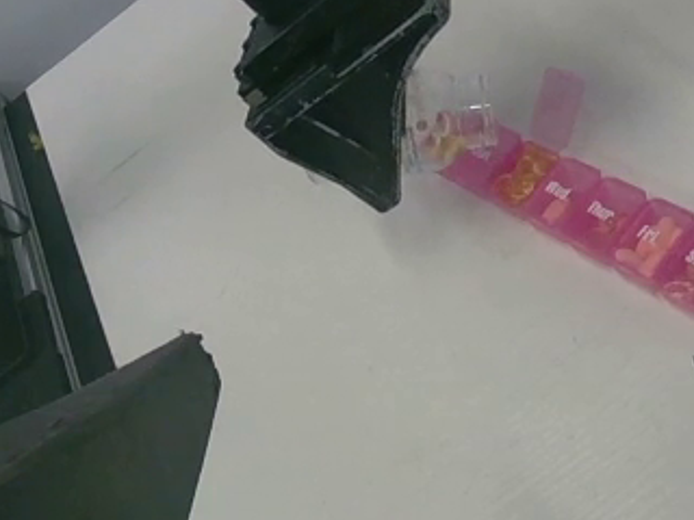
Between the spot at pixel 623,358 and the spot at pixel 172,135, the one lying at greater depth is the spot at pixel 172,135.
The distance between the lens and the spot at pixel 677,399 is 34.9 centimeters.
The distance between the lens and the spot at pixel 178,412 is 13.4 centimeters.
The spot at pixel 638,501 is at a depth of 33.6 centimeters.
Measured from the camera, the spot at pixel 653,7 is 48.1 centimeters away.
The depth of the spot at pixel 625,163 is 43.1 centimeters.
Taking depth into account, the spot at pixel 638,501 and the spot at pixel 653,7 are 29.6 centimeters apart.
